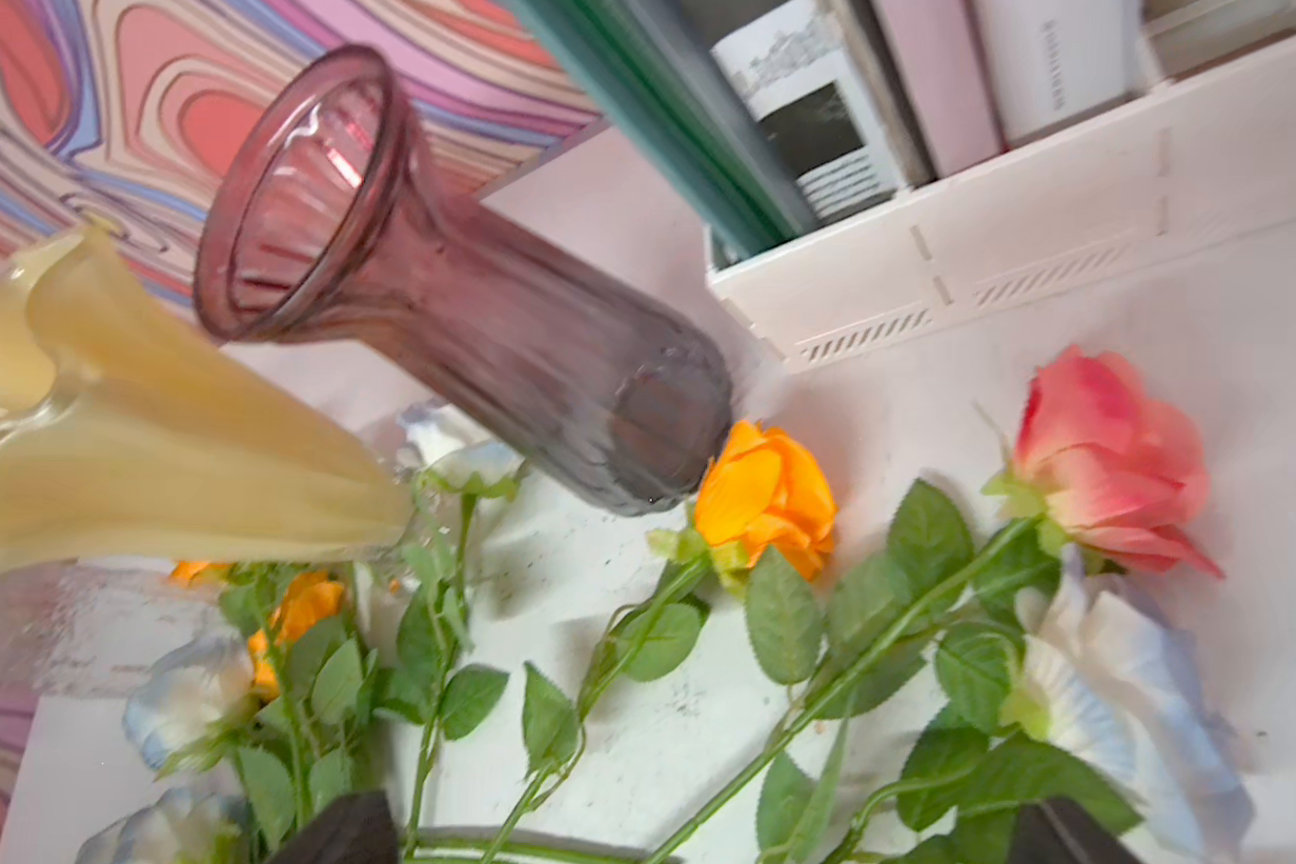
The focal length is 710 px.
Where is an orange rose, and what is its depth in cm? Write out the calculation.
Location: (766, 500)
Endpoints: (700, 490), (835, 507)
Size in pixels = sqrt((835 - 700)^2 + (507 - 490)^2) = 136 px
Physical size ≈ 6.0 cm
Distance = focal length * physical size / size in pixels = 710 * 6.0 / 136 = 31.3 cm
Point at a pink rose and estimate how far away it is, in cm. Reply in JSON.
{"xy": [1110, 451], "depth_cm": 23.4}
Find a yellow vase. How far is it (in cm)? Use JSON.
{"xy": [100, 439], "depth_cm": 27.2}
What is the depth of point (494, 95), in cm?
52.7
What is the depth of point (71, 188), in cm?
58.4
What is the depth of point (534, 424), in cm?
30.1
